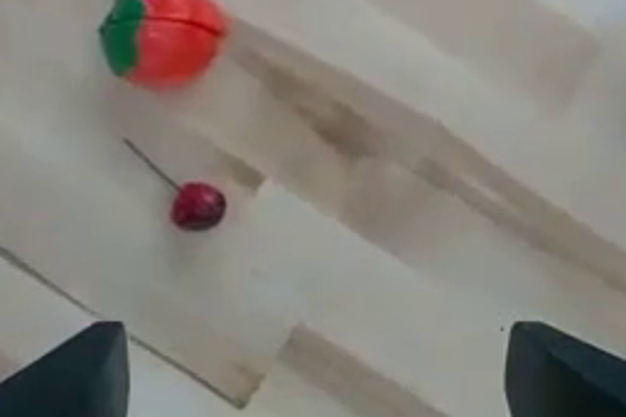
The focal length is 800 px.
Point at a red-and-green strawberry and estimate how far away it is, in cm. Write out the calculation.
Location: (165, 25)
Endpoints: (113, 7), (212, 56)
Size in the image = √((212 − 113)² + (56 − 7)²) = 110 px
Physical size ≈ 4.3 cm
Distance = focal length × physical size ÷ size in the image = 800 × 4.3 ÷ 110 = 31.3 cm
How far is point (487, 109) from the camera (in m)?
0.348
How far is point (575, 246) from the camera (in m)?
0.344
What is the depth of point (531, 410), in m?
0.101
